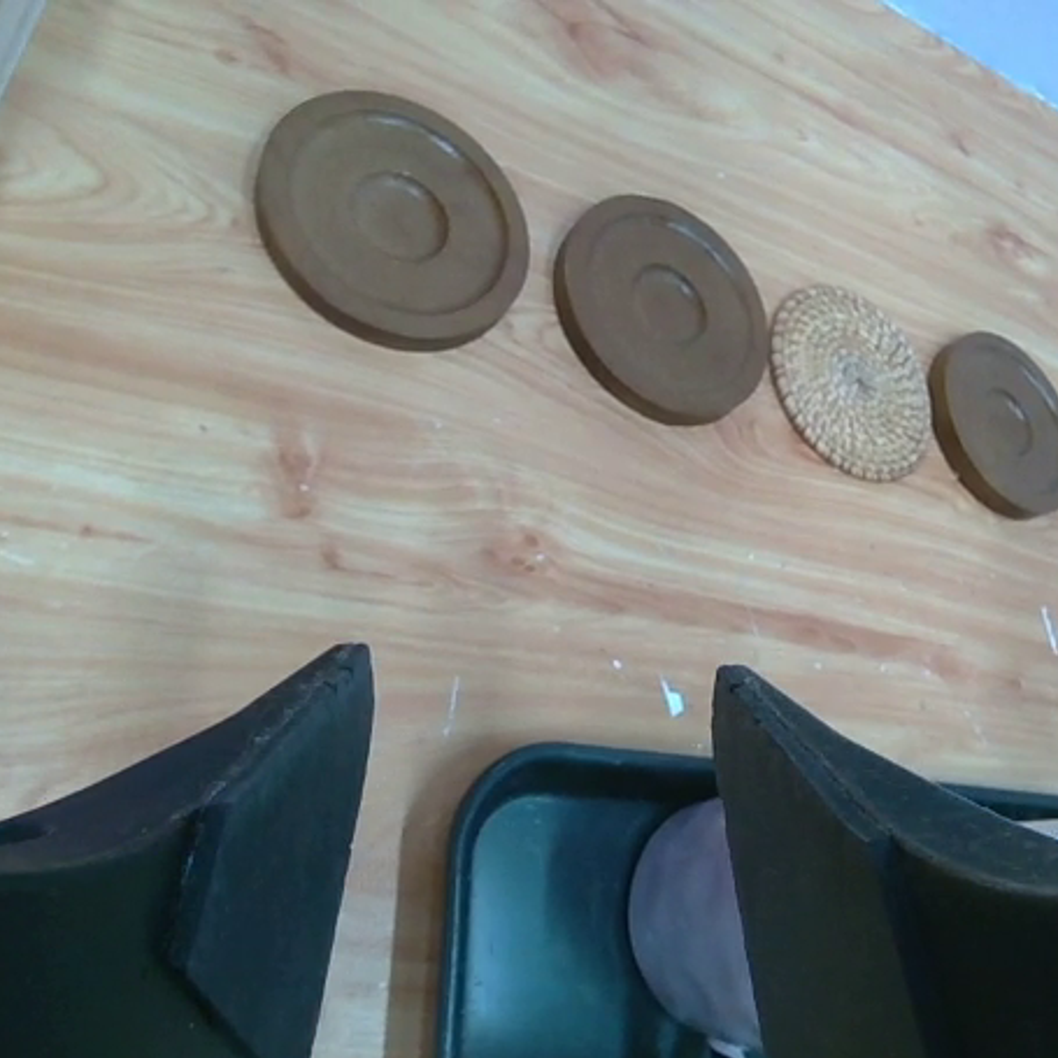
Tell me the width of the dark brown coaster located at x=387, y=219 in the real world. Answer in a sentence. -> The width across the dark brown coaster located at x=387, y=219 works out to 10.8 cm.
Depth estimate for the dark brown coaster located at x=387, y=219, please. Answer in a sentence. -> The dark brown coaster located at x=387, y=219 lies at roughly 35.3 cm from the camera.
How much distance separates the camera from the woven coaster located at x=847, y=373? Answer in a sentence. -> The depth at the woven coaster located at x=847, y=373 is 45.5 cm.
